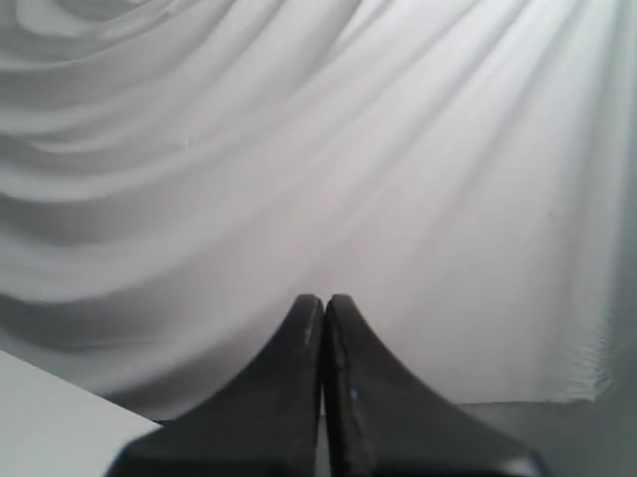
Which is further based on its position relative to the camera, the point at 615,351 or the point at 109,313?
the point at 109,313

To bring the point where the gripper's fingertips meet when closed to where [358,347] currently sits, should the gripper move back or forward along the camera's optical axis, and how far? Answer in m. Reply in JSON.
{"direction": "back", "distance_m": 0.031}

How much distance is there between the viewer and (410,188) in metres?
0.88

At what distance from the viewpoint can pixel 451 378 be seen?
87.0 cm

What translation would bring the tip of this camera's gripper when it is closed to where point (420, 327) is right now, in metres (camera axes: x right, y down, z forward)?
(0.184, 0.162, 0.763)

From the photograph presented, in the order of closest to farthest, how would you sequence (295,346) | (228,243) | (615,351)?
(295,346)
(615,351)
(228,243)

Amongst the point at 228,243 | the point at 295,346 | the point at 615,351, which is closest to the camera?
the point at 295,346

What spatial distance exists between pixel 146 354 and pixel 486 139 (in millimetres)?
801

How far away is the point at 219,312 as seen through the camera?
3.254ft

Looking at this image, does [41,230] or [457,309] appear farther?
[41,230]

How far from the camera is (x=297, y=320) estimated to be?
0.328 feet

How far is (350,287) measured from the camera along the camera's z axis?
0.91 metres

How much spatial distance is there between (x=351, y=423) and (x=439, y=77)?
868 mm

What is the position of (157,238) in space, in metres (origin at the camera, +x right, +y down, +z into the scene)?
(-0.327, 0.039, 1.009)

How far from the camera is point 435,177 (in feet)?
2.84

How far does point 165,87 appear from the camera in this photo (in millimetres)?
948

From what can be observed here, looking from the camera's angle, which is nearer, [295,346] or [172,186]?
[295,346]

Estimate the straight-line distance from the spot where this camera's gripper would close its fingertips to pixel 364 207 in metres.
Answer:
0.78

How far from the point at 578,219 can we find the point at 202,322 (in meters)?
0.72

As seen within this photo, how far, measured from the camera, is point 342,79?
0.90 metres

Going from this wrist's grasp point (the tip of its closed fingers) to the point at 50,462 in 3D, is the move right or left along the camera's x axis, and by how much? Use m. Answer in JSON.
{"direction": "left", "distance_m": 0.395}

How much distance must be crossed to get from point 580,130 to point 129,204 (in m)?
0.84

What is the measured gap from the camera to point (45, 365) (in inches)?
43.61

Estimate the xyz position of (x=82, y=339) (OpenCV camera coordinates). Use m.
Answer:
(-0.524, 0.269, 1.103)

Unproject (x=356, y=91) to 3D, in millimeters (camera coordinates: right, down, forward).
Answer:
(73, -234, 902)

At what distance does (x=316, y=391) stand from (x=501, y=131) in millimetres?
852

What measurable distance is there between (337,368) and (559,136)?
2.800 feet
